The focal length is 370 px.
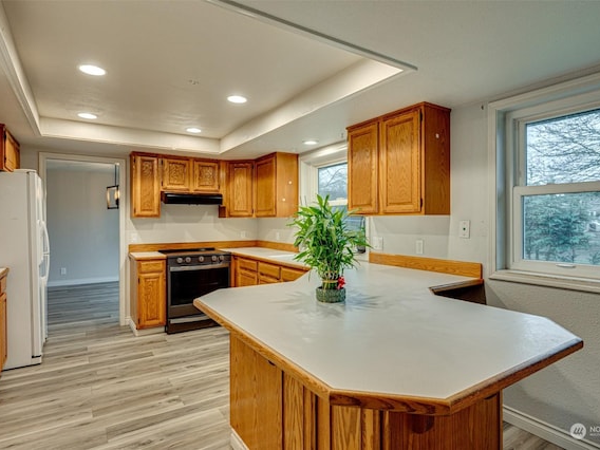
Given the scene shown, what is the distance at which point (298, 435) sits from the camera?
1.47 meters

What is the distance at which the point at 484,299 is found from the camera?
2.55 metres

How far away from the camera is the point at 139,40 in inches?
81.8

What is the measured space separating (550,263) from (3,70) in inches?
132

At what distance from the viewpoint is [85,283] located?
7.27 m

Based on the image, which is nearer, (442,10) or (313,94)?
(442,10)

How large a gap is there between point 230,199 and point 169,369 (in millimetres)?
2330

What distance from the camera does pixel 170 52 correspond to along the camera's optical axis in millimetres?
2220

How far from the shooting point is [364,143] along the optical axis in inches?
121

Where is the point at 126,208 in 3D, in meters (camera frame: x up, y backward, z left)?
(0.20, -4.66, 2.14)

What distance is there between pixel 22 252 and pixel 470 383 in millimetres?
3676

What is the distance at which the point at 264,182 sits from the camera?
4710 millimetres

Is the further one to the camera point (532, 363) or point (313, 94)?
point (313, 94)

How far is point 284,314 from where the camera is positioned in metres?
1.65

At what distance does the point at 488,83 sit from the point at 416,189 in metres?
0.79

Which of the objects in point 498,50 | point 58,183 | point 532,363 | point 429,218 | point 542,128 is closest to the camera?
point 532,363

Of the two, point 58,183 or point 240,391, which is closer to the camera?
point 240,391

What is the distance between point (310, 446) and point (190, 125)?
333 centimetres

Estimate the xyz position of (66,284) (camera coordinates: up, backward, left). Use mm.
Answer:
(-1126, -7154, 4412)

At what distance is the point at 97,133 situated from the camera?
153 inches

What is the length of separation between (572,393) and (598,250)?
0.84 metres

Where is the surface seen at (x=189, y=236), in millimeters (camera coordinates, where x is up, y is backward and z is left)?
(-148, -5033, 1477)

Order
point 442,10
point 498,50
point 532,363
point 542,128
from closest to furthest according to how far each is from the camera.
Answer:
1. point 532,363
2. point 442,10
3. point 498,50
4. point 542,128
